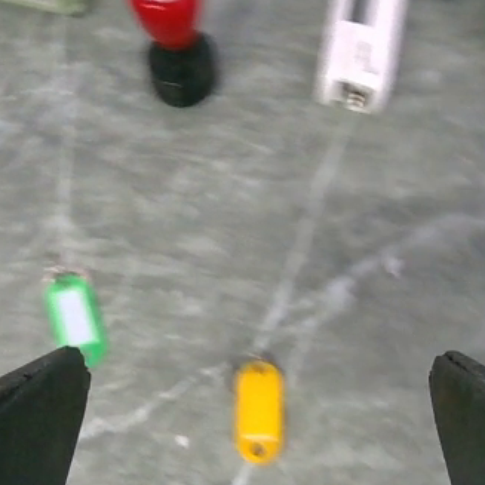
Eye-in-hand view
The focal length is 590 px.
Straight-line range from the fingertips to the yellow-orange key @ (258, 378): 14.2 centimeters.
